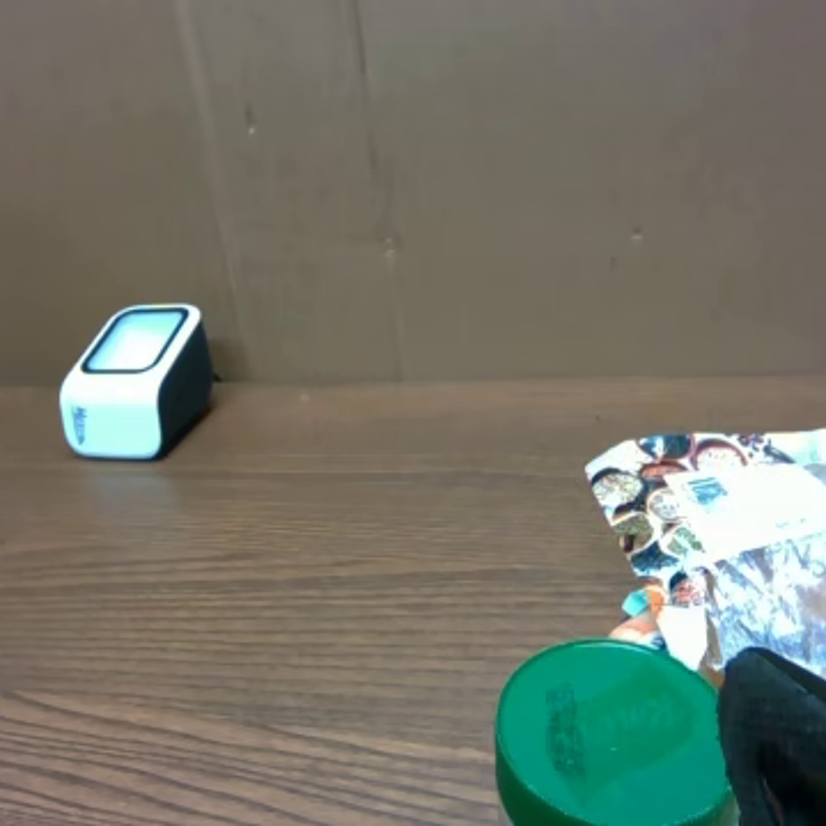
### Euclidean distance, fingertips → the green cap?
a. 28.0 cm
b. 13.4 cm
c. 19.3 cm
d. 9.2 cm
b.

